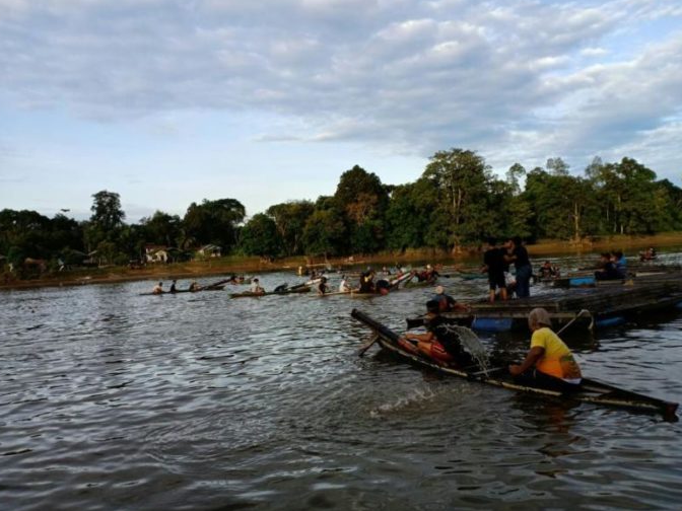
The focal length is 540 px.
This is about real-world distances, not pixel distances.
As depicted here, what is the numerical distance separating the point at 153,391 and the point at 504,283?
12.8 meters

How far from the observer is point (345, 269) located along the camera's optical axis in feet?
254

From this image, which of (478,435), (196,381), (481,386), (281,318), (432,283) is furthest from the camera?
(432,283)

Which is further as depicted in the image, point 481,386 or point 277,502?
point 481,386

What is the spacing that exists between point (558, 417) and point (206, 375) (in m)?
9.01

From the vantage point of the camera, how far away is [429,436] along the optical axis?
8.77 metres

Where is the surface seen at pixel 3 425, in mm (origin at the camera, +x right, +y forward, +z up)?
(-7037, 11302, -3549)

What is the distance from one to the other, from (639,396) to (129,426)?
9288 millimetres

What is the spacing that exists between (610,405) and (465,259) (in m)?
70.2

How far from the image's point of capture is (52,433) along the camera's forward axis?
1055 centimetres

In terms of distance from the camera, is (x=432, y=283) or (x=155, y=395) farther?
(x=432, y=283)

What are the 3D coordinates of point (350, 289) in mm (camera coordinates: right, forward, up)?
(627, 35487, -2232)

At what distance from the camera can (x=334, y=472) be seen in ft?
25.1

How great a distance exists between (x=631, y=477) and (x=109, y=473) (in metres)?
7.38

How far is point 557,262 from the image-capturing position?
57.6 m

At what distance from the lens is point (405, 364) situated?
14255 mm

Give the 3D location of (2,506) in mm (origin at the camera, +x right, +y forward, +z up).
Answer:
(-4638, 7433, -3445)

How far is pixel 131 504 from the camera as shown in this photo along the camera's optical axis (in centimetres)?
718

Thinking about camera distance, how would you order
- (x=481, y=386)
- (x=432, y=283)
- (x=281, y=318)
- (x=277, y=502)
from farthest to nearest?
(x=432, y=283), (x=281, y=318), (x=481, y=386), (x=277, y=502)

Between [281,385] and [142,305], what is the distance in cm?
2938

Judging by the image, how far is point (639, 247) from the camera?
79262 millimetres

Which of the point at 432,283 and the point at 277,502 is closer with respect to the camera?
the point at 277,502

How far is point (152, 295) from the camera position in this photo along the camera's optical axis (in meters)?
47.9
